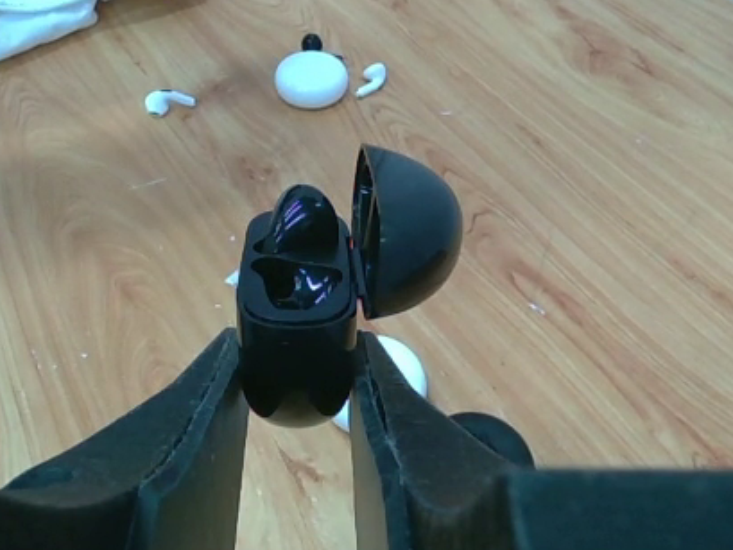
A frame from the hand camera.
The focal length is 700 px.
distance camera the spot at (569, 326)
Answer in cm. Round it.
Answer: 36 centimeters
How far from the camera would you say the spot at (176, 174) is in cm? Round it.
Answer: 42 centimeters
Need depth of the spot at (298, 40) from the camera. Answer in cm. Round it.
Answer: 52 centimeters
